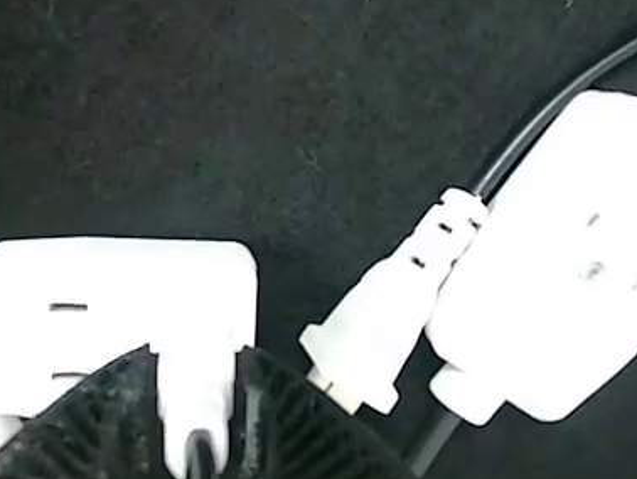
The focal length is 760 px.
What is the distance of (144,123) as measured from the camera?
12.8 centimetres

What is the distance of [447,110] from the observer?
0.130m

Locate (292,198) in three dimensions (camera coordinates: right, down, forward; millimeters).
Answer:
(-5, -7, 132)

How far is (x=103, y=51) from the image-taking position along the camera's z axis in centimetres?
12.4

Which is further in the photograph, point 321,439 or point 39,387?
point 39,387

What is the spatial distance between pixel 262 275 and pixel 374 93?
37 millimetres

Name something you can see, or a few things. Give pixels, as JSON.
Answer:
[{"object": "white outlet socket", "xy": [90, 316]}, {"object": "white two-prong plug", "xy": [201, 409]}]

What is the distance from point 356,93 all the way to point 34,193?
0.057 meters

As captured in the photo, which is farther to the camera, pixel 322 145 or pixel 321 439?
pixel 322 145

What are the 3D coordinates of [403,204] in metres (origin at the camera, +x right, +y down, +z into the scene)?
(0.014, -0.006, 0.134)

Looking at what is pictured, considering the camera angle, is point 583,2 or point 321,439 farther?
point 583,2

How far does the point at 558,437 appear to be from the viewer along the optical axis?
0.147 meters

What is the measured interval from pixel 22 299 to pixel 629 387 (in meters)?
0.109

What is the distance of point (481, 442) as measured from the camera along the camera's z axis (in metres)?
0.147

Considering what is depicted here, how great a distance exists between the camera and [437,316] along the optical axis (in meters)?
0.127

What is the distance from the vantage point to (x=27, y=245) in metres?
0.129

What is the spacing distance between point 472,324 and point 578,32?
1.94 inches

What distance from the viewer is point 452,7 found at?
0.126 meters
